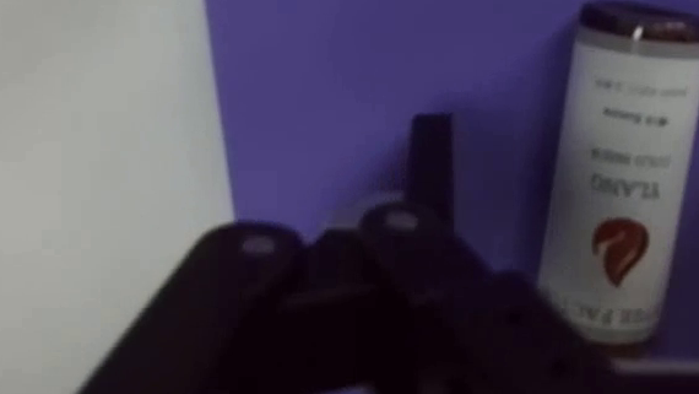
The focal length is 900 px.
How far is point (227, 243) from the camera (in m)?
0.113
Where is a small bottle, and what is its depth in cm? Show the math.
Position in the image: (624, 187)
Edge pixels: (556, 163), (684, 186)
Apparent size = sqrt((684 - 556)**2 + (186 - 163)**2) = 130 px
Actual size ~ 2.3 cm
Distance = focal length * actual size / apparent size = 900 * 2.3 / 130 = 15.9 cm
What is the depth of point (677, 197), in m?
0.161
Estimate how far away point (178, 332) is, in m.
0.098
